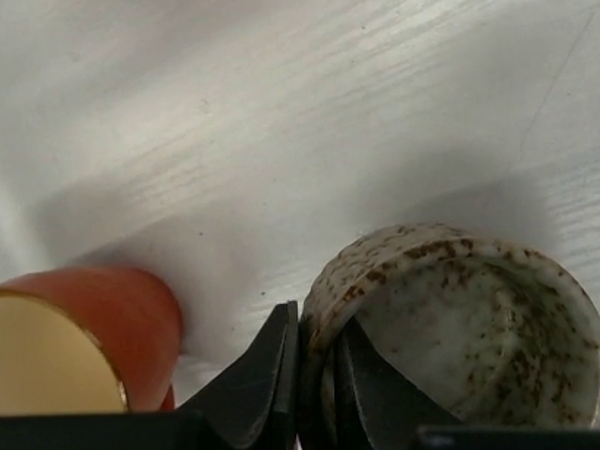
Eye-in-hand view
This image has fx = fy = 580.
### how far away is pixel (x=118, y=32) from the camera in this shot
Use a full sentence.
The range from the camera to pixel (x=118, y=32) is 7.3 inches.

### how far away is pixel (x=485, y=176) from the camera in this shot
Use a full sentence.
The range from the camera to pixel (x=485, y=176) is 6.5 inches.

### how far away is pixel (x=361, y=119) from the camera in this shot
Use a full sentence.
The range from the camera to pixel (x=361, y=119) is 6.7 inches.

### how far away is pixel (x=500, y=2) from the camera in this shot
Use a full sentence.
The range from the camera to pixel (x=500, y=2) is 6.0 inches.

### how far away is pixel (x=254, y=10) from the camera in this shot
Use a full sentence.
The range from the camera to pixel (x=254, y=10) is 6.7 inches.

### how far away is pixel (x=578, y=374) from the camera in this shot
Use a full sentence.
The range from the camera to pixel (x=578, y=374) is 5.3 inches.

